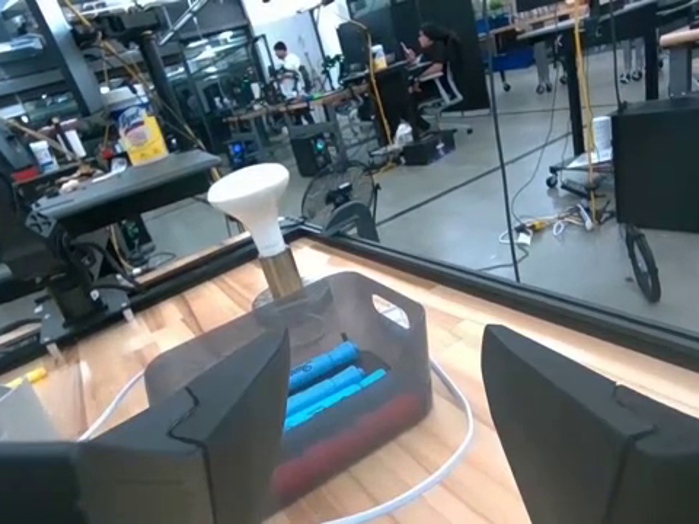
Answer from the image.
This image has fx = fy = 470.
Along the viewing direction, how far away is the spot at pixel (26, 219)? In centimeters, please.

approximately 60.5 cm

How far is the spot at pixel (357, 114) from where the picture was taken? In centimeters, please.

approximately 466.7 cm

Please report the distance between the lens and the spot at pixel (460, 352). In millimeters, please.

approximately 421 mm

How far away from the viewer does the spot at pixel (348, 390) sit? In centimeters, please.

approximately 38.3 cm

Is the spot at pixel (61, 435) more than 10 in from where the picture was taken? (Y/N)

Y

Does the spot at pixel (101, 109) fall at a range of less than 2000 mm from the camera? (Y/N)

Y

